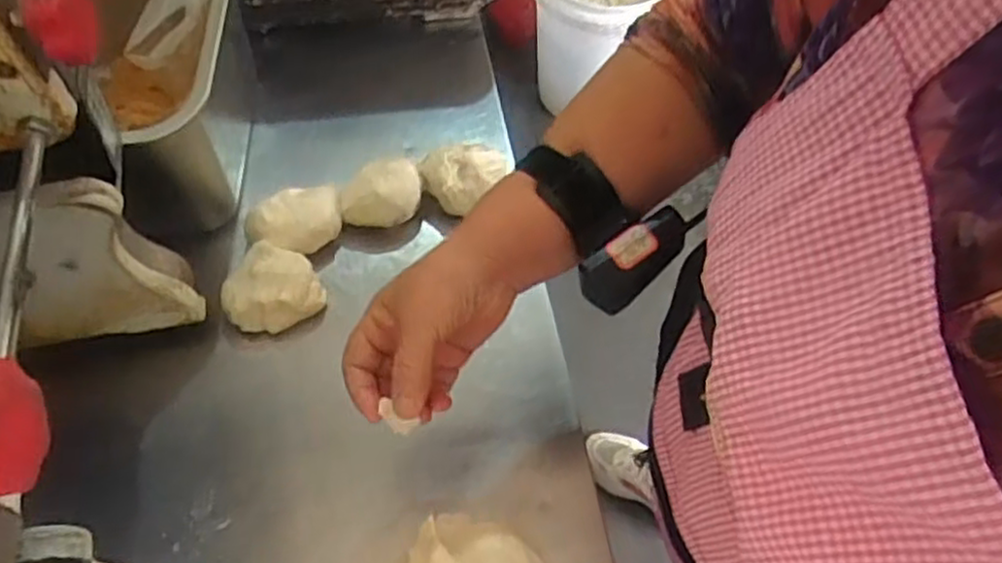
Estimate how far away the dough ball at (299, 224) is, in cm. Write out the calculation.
Edge pixels: (245, 219), (342, 219)
Actual size ≈ 8.3 cm
Apparent size = 342 - 245 = 97 px
Focal length ≈ 740 px
Distance = focal length · actual size / apparent size = 740 · 8.3 / 97 = 63.3 cm
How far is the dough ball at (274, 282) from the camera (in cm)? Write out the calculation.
Edge pixels: (220, 290), (326, 290)
Actual size ≈ 8.7 cm
Apparent size = 326 - 220 = 106 px
Distance = focal length · actual size / apparent size = 740 · 8.7 / 106 = 60.7 cm
